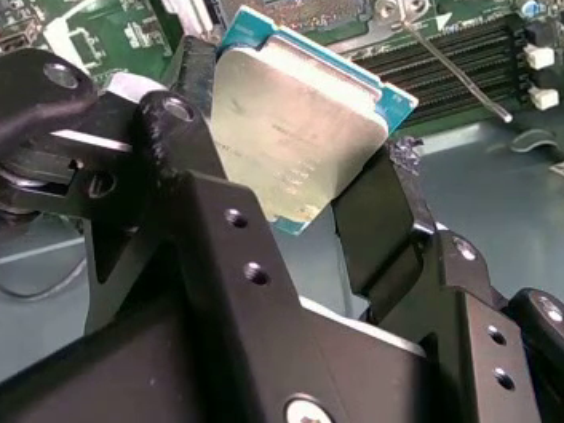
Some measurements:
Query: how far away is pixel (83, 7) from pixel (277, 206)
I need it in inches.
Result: 5.5
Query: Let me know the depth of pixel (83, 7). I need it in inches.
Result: 9.6
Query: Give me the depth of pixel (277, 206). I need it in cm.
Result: 15.9
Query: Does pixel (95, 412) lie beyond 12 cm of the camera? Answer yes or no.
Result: No.
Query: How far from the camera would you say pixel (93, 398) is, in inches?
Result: 2.5
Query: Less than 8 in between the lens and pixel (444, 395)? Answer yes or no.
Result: Yes.
